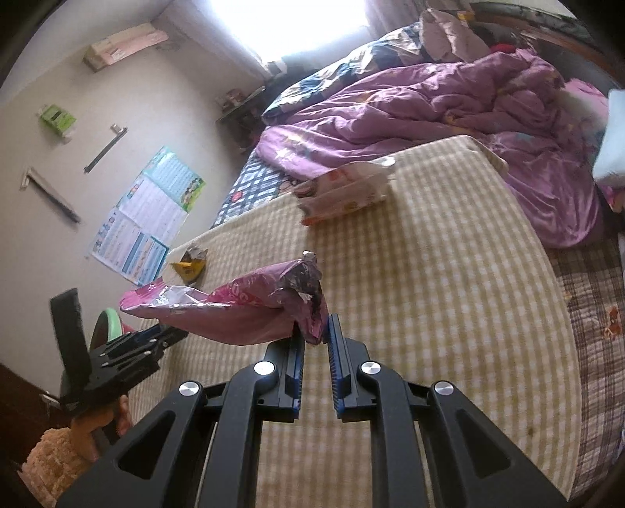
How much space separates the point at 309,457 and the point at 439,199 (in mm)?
241

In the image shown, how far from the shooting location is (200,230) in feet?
6.46

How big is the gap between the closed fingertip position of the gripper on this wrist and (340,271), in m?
0.09

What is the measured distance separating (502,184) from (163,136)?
2375 mm

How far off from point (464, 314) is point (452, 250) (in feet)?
0.17

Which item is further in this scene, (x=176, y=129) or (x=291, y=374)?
(x=176, y=129)

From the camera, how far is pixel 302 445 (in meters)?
0.14

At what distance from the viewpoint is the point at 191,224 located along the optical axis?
1.89 metres

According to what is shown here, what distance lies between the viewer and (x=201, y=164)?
203.9 cm

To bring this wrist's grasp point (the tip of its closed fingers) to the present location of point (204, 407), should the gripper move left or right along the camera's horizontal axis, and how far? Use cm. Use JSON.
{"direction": "left", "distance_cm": 3.5}

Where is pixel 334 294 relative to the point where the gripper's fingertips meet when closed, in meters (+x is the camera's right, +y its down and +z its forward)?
(0.017, -0.011, 0.071)

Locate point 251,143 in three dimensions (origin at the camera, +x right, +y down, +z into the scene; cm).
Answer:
(-75.1, -145.5, 259.6)

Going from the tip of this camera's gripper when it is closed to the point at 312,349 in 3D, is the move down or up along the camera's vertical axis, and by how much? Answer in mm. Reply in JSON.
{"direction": "down", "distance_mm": 31}

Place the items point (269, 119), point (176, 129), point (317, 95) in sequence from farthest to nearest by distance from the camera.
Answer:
1. point (176, 129)
2. point (269, 119)
3. point (317, 95)

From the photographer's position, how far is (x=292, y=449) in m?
0.14

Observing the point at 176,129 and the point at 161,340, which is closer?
the point at 161,340

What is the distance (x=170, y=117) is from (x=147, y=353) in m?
2.46

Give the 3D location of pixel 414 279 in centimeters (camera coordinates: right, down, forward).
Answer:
(7.7, 1.2, 17.1)

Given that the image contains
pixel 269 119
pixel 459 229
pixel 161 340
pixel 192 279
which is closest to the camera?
pixel 459 229

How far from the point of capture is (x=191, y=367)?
23.7cm

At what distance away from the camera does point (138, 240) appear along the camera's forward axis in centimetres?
141.6

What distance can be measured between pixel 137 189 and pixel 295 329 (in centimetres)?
198.1

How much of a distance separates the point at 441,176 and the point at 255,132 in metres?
2.86

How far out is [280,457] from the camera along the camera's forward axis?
139 millimetres

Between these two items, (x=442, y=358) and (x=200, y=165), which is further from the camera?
(x=200, y=165)

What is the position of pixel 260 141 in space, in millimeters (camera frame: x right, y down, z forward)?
(-344, -796, 1397)

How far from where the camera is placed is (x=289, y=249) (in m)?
0.26
